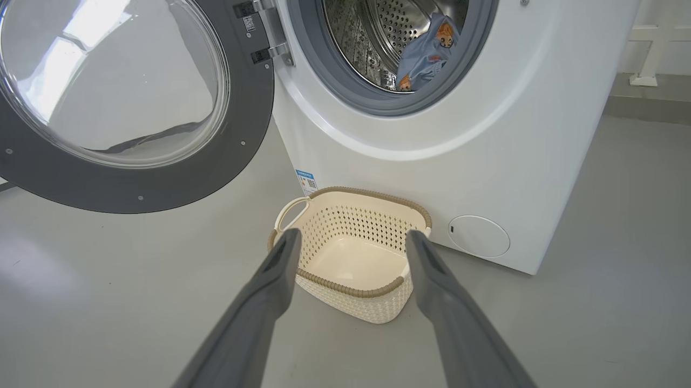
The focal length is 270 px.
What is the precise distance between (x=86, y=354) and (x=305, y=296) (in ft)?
1.636

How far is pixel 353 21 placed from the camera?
1.842 ft

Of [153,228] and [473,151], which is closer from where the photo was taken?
[473,151]

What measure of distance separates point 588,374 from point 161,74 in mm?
713

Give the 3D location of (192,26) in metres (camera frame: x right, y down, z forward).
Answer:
(-0.216, -0.238, 0.371)

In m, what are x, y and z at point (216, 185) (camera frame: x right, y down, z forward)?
(-0.242, -0.014, 0.502)

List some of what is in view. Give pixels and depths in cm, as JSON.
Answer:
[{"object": "clothes", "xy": [426, 54], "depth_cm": 44.8}]

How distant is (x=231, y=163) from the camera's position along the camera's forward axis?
19.64 inches

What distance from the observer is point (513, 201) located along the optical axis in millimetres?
377

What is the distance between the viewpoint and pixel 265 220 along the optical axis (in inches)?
29.68

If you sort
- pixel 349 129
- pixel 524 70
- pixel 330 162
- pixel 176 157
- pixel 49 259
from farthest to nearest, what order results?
pixel 49 259 → pixel 330 162 → pixel 349 129 → pixel 176 157 → pixel 524 70

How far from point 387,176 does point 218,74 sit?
33.4cm

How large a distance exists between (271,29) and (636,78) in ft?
3.330

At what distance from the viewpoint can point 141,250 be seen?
2.566ft

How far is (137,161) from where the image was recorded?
40.5 cm

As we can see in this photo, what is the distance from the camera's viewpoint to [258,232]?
0.719 meters

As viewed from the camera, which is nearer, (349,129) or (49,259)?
(349,129)

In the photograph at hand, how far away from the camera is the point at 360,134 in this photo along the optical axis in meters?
0.502
